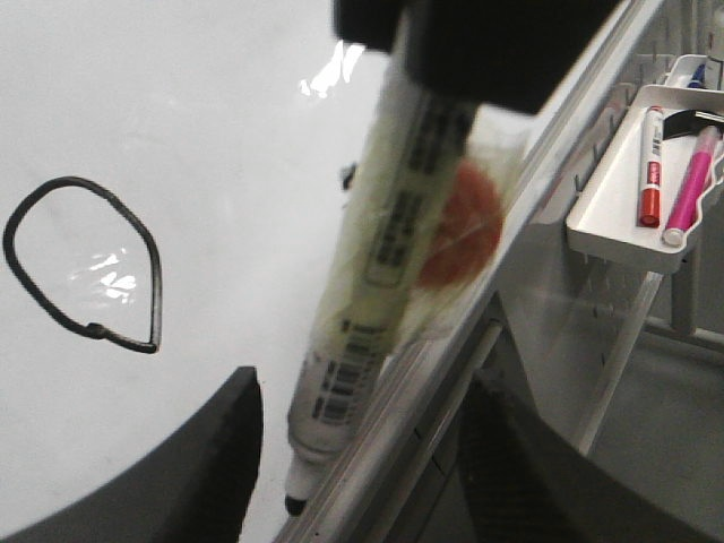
Q: What horizontal-and-vertical displacement aligns the gripper with the marker pen seen at (415,138)?
A: Right 0.008 m; up 0.058 m.
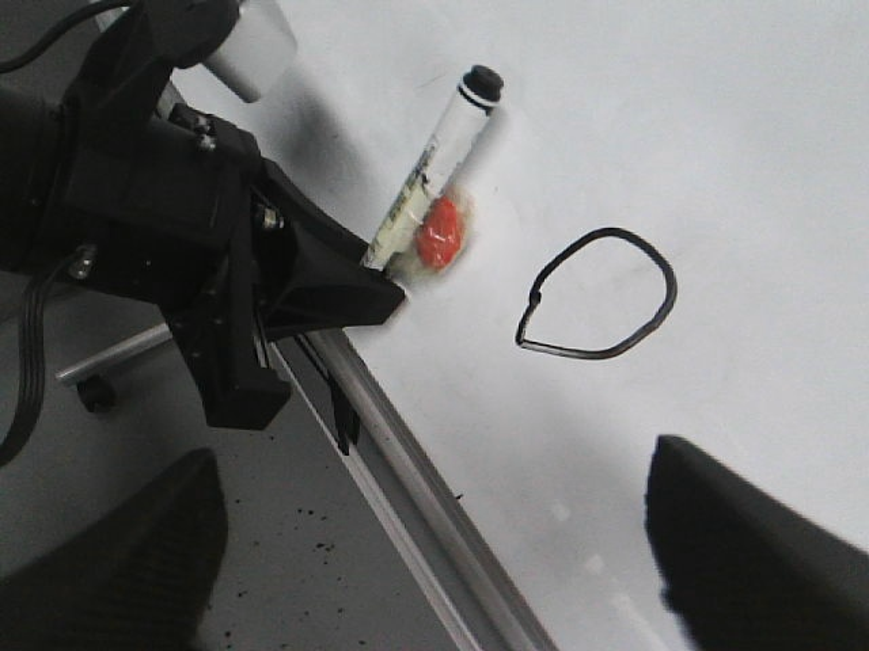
Q: What horizontal-and-vertical displacement aligns the gripper with the marker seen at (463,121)?
A: Right 0.010 m; up 0.051 m.
